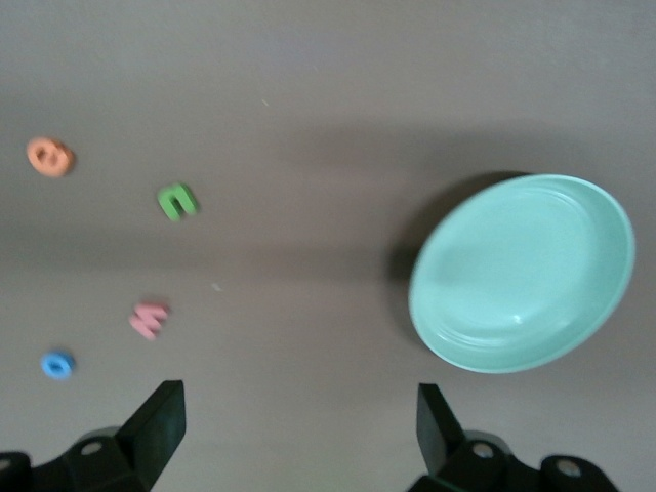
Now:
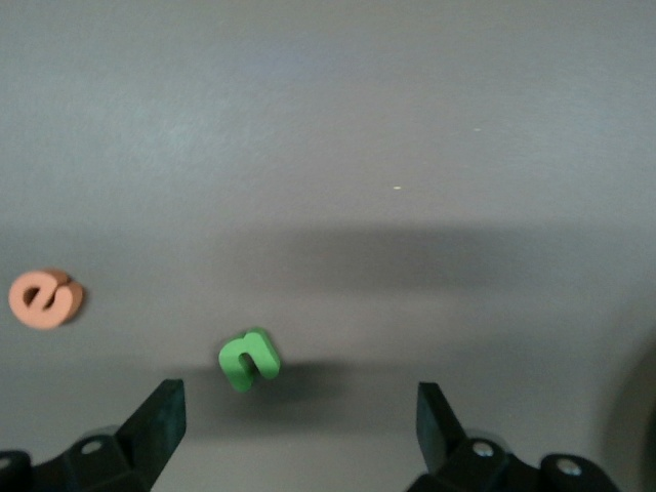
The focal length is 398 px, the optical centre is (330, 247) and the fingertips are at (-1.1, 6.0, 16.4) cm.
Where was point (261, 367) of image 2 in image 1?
[184, 206]
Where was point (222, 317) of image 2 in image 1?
[159, 176]
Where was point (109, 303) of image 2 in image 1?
[89, 163]
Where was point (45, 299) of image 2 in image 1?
[50, 158]
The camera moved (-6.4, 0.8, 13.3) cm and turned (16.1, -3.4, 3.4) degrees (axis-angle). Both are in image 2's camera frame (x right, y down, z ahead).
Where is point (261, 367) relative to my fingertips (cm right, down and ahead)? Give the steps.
Same point in image 1: (184, 206)
Lens distortion: small
Without the rotation = (184, 206) rotated by (-16.1, 3.4, -3.4) degrees = (210, 326)
Parallax in x = 210 - 261 = -51 px
Pixels from centre = 210 - 330 = -120 px
Depth = (focal length · move right - pixels from centre · move ahead) / parallax = (398 · (-6.4) - (-120) · 13.3) / (-51) = (-2547.2 - (-1596)) / (-51) = -951.2 / (-51) = 18.7 cm
Right of the camera = (x - centre x) · depth / focal length = (261 - 330) · 18.7 / 398 = -3.2 cm
Down from the camera = (y - centre y) · depth / focal length = (367 - 247) · 18.7 / 398 = 5.6 cm
From the fingertips = (right, down, depth) - fingertips = (-3.2, 5.6, 18.7) - (-1.1, 6.0, 16.4) = (-2.1, -0.4, 2.3) cm
Between the fingers? no
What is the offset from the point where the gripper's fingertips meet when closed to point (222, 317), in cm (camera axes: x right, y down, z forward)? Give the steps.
Same point in image 1: (159, 176)
Lens distortion: small
Without the rotation = (159, 176) rotated by (-16.1, 3.4, -3.4) degrees = (187, 298)
Parallax in x = 187 - 222 = -35 px
Pixels from centre = 187 - 330 = -143 px
Depth = (focal length · move right - pixels from centre · move ahead) / parallax = (398 · (-6.4) - (-143) · 13.3) / (-35) = (-2547.2 - (-1901.9)) / (-35) = -645.3 / (-35) = 18.4 cm
Right of the camera = (x - centre x) · depth / focal length = (222 - 330) · 18.4 / 398 = -5.0 cm
Down from the camera = (y - centre y) · depth / focal length = (317 - 247) · 18.4 / 398 = 3.2 cm
From the fingertips = (right, down, depth) - fingertips = (-5.0, 3.2, 18.4) - (-1.1, 6.0, 16.4) = (-3.9, -2.8, 2.0) cm
Between the fingers? no
